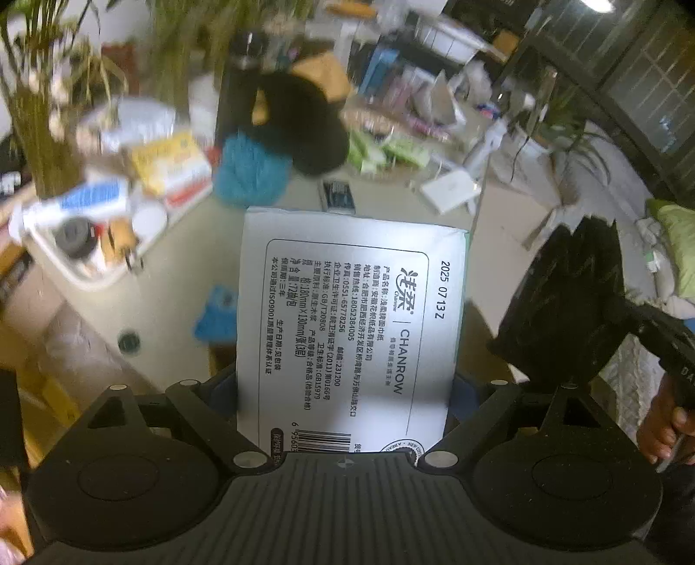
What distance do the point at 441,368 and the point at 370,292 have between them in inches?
1.48

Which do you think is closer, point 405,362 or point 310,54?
point 405,362

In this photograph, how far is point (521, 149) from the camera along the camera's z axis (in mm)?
1397

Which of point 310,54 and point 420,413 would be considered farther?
point 310,54

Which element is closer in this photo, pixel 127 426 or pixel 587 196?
pixel 127 426

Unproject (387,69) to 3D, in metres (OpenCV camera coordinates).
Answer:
(0.110, -0.561, 0.687)

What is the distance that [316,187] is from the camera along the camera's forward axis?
535 mm

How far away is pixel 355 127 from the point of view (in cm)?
59.3

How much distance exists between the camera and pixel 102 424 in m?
0.07

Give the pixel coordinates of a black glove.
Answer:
(564,313)

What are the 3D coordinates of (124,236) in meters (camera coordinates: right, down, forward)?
(-0.273, -0.065, 0.329)

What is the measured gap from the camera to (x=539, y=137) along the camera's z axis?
4.345ft

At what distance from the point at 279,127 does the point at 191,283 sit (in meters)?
0.26

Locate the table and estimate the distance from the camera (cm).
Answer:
(173,270), 38.0 cm

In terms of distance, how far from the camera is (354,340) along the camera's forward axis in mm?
109

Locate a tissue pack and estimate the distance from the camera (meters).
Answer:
(352, 330), 0.109 meters

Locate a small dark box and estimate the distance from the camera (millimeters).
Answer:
(338, 195), 508 millimeters

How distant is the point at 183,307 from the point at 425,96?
30.40 inches

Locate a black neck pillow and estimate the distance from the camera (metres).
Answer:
(300, 126), 0.458 metres

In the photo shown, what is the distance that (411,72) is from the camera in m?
0.68

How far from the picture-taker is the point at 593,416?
0.06 metres

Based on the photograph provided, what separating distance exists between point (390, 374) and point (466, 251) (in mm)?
52
